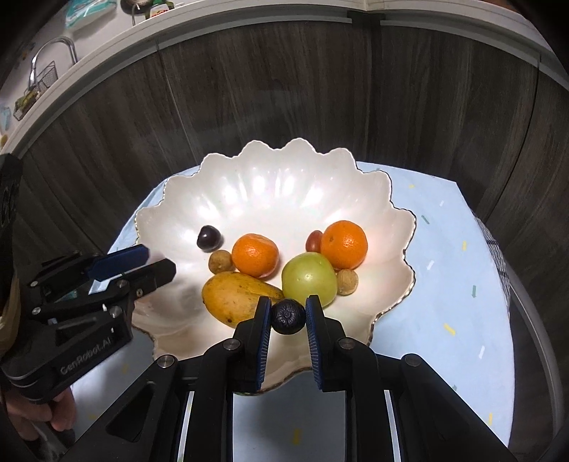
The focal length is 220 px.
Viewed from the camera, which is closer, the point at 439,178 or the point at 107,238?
the point at 439,178

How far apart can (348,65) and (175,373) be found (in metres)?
0.565

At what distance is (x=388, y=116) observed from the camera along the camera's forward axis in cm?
40.6

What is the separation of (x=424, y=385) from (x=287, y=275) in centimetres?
13.2

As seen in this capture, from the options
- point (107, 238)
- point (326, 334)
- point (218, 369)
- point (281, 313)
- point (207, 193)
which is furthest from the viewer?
point (107, 238)

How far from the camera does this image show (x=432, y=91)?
25.5 cm

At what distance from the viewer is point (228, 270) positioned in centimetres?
20.8

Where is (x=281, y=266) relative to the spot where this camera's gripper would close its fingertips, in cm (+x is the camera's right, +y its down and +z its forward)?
(-0.7, -1.4, 9.5)

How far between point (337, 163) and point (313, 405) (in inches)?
9.91

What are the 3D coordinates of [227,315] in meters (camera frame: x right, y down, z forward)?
(-0.048, 0.057, 0.166)

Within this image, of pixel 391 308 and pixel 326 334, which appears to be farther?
pixel 391 308

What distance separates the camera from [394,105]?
1.211 feet

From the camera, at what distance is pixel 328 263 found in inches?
6.73

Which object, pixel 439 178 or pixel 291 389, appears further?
pixel 439 178

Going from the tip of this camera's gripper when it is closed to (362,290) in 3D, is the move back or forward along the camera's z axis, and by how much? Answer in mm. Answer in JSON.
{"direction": "forward", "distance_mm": 49}

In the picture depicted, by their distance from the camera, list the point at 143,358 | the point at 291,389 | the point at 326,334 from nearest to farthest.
the point at 326,334, the point at 291,389, the point at 143,358

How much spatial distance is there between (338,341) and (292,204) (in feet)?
0.713

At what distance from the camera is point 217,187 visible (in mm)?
276

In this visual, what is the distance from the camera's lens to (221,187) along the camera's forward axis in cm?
27.7

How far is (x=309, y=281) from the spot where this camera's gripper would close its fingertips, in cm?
3.8

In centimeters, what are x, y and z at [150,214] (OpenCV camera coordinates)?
(-16.1, -3.6, 22.1)

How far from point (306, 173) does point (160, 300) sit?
0.731 feet

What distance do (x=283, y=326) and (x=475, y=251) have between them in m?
0.253

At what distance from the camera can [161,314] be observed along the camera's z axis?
17.1 centimetres

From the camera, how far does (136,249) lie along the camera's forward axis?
0.149 m

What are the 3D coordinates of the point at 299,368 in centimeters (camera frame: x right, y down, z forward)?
(0.7, 7.5, 11.7)

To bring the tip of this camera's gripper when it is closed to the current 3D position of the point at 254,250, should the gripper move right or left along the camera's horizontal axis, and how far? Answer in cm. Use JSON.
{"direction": "left", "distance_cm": 3.1}
